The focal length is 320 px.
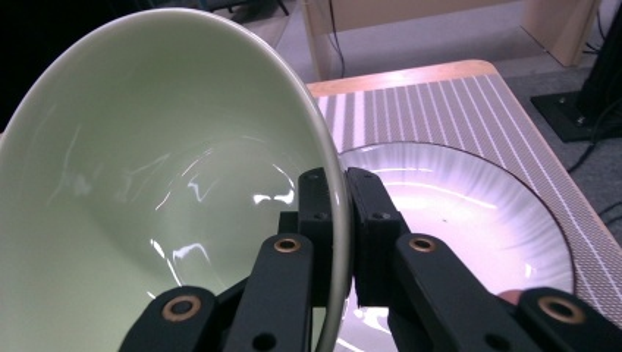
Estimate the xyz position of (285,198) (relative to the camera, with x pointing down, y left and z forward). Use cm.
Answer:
(1.2, 1.2, 16.0)

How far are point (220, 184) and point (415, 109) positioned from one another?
10.05 inches

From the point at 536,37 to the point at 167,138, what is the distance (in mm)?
2140

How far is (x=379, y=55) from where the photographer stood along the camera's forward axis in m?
2.003

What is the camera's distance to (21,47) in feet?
3.313

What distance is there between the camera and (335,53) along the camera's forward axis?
163.9 cm

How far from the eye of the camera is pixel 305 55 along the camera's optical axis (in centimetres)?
214.2

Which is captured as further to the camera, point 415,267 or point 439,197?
point 439,197

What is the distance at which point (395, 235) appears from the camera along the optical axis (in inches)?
2.93

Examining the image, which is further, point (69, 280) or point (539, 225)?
point (539, 225)

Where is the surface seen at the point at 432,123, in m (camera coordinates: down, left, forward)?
(-0.053, -0.124, 0.325)

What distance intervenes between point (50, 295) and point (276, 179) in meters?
0.107

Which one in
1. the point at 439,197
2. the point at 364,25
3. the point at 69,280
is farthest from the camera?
the point at 364,25

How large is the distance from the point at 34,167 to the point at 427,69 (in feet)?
1.328

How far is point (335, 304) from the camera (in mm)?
74

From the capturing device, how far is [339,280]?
74 millimetres

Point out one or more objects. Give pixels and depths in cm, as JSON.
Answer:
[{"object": "glossy pale green ceramic bowl", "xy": [169, 191], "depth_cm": 17.2}]

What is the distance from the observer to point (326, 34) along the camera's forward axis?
4.958 ft
